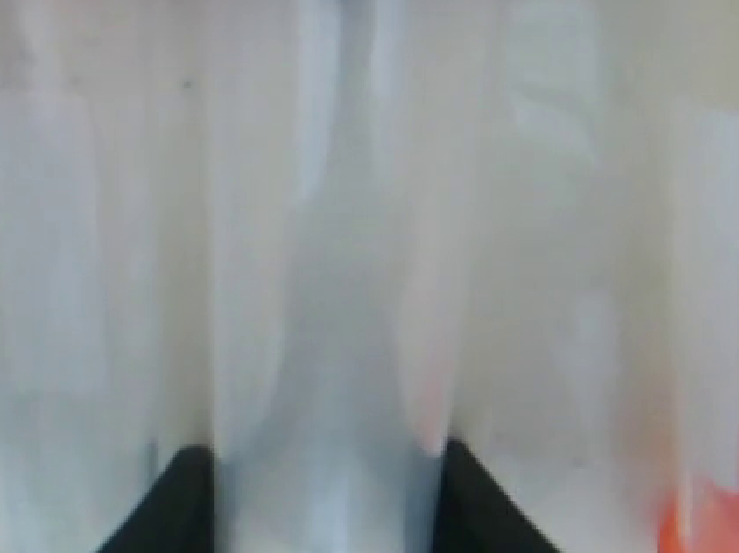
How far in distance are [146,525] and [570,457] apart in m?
0.06

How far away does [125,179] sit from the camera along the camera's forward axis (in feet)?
0.36

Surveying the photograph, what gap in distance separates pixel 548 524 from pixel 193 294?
62 millimetres

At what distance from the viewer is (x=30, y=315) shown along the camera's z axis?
0.12 m

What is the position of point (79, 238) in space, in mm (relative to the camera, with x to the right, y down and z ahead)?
(-38, -5, 112)

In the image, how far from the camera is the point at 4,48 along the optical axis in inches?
4.03

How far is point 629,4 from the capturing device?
0.317ft

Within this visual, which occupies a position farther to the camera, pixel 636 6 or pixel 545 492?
pixel 545 492

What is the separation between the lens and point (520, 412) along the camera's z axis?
0.12 meters

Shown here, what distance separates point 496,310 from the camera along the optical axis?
11.4 centimetres

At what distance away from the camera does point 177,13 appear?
3.92 inches

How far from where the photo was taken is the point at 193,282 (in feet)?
0.38

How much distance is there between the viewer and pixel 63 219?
111 mm

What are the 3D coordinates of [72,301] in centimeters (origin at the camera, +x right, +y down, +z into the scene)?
(-4.1, 0.3, 11.6)

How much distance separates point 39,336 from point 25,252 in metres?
0.01

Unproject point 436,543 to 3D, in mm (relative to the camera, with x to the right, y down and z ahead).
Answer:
(7, 28, 92)

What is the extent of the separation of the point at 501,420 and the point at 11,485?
0.07 metres
